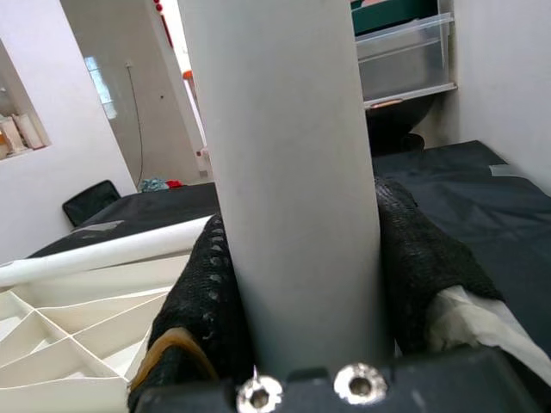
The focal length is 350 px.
Distance from pixel (385, 298) to pixel (176, 288)? [centimetres]
Answer:
Pixel (176, 288) and pixel (385, 298) are 4 centimeters apart.
How far is pixel (325, 202) from me, looking through this camera? [centimetres]
Answer:
The photo places pixel (325, 202) at a depth of 6 centimeters.
Estimate depth: pixel (310, 246). [centimetres]
Answer:
In this image, the depth of pixel (310, 246) is roughly 6 centimeters.
Pixel (355, 137) to pixel (310, 246), how far? [centimetres]
Answer:
Going straight from pixel (355, 137) to pixel (310, 246) covers 2 centimeters.
I want to know how far pixel (176, 288) is from the camera. [centimetres]
Answer:
The photo places pixel (176, 288) at a depth of 7 centimeters.
I want to know how far pixel (271, 31) is from the camera. [centimetres]
Answer:
The camera sees pixel (271, 31) at a depth of 6 centimeters.
